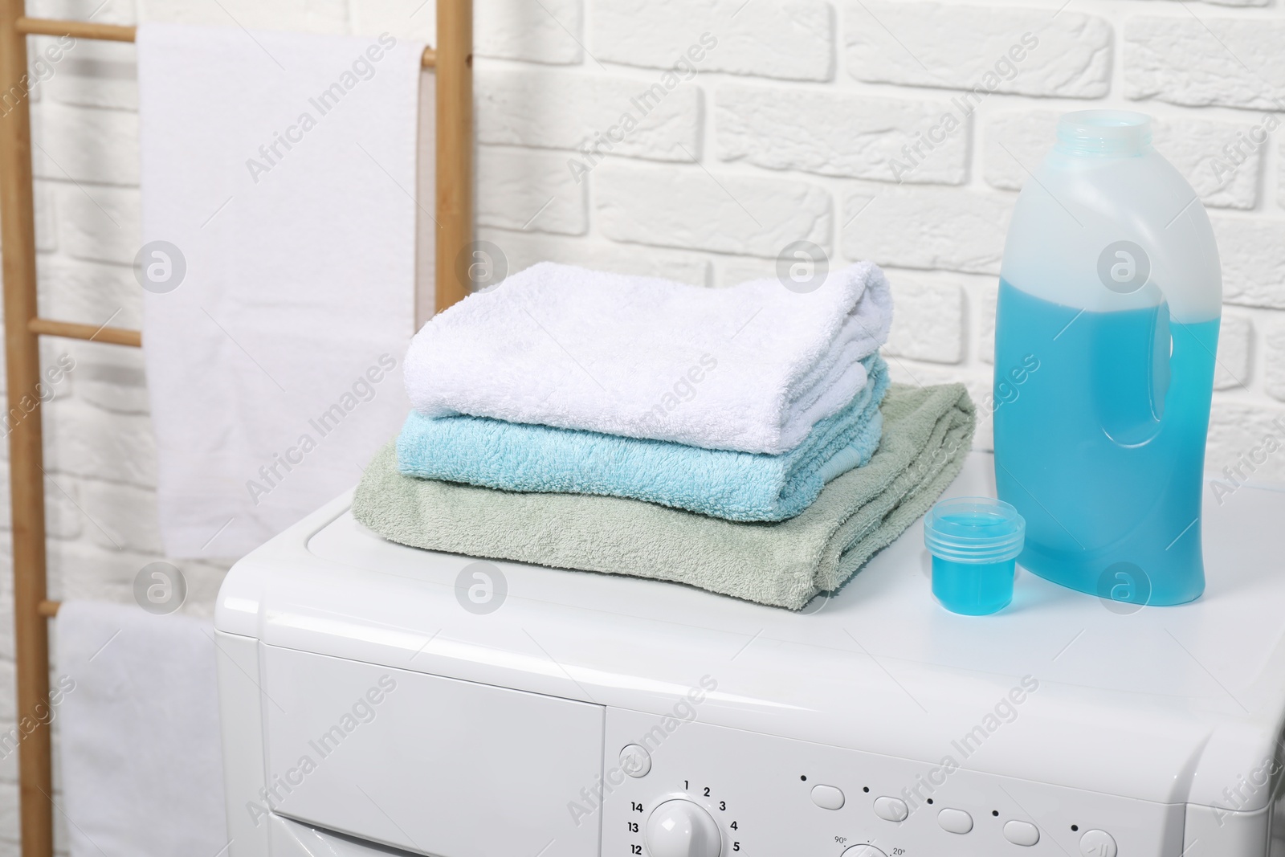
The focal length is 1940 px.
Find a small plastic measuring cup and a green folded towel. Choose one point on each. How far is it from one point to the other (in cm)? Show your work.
Small plastic measuring cup: pixel (974, 552), depth ≈ 106.0 cm
Green folded towel: pixel (687, 533), depth ≈ 109.6 cm
Offset across the image ≈ 15.7 cm
Depth offset = 109.6 − 106.0 = 3.6 cm
Total distance = √(offset across the image² + depth offset²) = √(15.7² + 3.6²) = 16.1 cm
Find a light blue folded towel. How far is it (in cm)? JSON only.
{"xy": [648, 462], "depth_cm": 110.3}
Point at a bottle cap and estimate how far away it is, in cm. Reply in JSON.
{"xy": [974, 529], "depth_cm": 107.5}
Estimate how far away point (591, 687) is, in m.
1.04
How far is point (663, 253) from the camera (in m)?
1.52
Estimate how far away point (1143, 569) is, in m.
1.08
